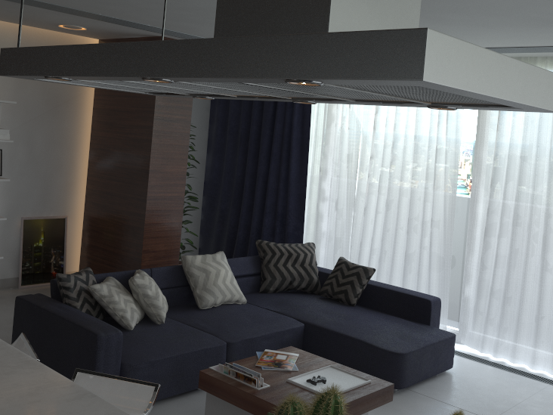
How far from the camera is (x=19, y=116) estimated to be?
21.2 ft

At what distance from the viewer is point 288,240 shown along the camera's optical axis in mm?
7268

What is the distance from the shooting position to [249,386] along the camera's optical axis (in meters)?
3.77

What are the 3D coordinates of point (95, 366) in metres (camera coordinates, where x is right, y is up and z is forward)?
(-1.03, -0.90, 3.94)

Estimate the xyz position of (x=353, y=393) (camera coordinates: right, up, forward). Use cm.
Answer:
(42, -102, 381)

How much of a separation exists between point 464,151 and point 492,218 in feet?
2.29

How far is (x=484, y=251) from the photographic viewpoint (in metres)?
5.76

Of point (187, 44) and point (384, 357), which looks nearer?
point (187, 44)

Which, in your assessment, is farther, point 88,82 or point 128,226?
point 128,226

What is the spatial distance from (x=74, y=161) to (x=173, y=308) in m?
2.46

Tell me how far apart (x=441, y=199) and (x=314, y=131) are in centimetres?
166

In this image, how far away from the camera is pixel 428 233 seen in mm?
6255

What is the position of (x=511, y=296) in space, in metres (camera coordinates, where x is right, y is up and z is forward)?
(1.96, -0.74, 5.67)

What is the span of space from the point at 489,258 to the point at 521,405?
1.37 m

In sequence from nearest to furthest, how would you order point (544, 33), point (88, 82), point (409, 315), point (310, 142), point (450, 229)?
point (88, 82), point (544, 33), point (409, 315), point (450, 229), point (310, 142)

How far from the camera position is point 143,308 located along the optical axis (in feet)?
15.8

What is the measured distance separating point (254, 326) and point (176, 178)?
206cm

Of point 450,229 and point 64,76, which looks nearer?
point 64,76

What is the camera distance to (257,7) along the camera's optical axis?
3.42 ft

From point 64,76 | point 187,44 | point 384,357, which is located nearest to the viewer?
point 187,44

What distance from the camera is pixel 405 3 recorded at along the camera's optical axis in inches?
42.7

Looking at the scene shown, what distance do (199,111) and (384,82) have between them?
733cm

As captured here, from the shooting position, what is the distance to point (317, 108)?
7049 millimetres
